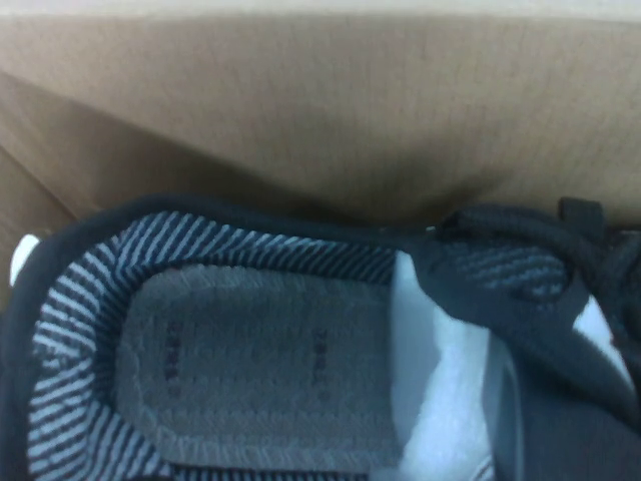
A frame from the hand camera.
Q1. What is the depth value of the spot at pixel x=622, y=433? No need to be exact. Write numbers in words.
A1. Eight centimetres.

Q2. What is the depth value of the spot at pixel x=556, y=400? No need to be exact. Write numbers in words.
A2. Nine centimetres.

Q3. What is the depth value of the spot at pixel x=543, y=19? No need to be exact. Write numbers in words.
A3. Thirteen centimetres.

Q4. What is the depth value of the spot at pixel x=540, y=382? No need to be exact. Write numbers in words.
A4. Nine centimetres.

Q5. What is the depth value of the spot at pixel x=219, y=15? No need to be exact. Write numbers in words.
A5. Fourteen centimetres.

Q6. What is the depth value of the spot at pixel x=630, y=395? No need to be exact. Write numbers in words.
A6. Nine centimetres.

Q7. More than 11 centimetres between the camera and the spot at pixel x=544, y=413?
A7. No.

